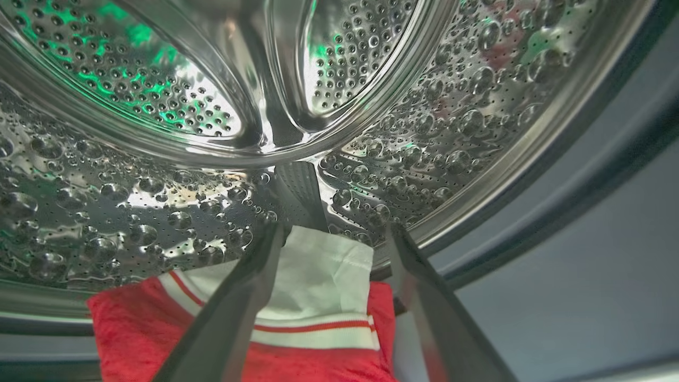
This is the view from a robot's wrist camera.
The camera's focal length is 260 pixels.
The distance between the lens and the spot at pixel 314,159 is 0.40 m.
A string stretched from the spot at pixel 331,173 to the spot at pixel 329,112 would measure 0.09 m.
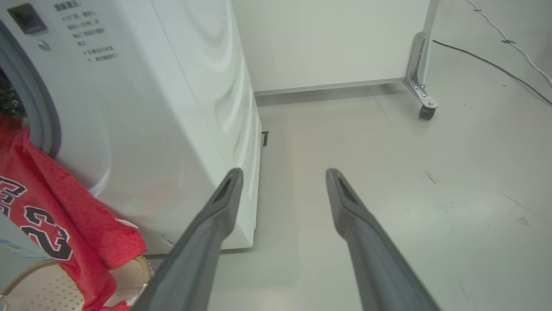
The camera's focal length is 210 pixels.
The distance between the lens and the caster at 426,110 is 0.71 m.
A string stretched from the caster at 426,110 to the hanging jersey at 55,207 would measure 0.96 m.
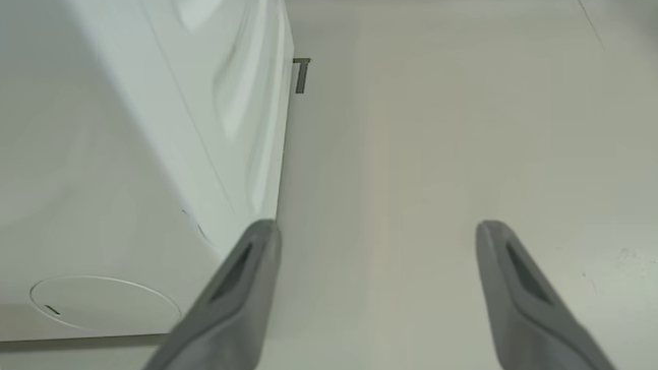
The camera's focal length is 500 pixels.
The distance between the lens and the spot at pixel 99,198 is 0.30 m.
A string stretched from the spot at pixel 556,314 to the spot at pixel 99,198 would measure 0.28 m.
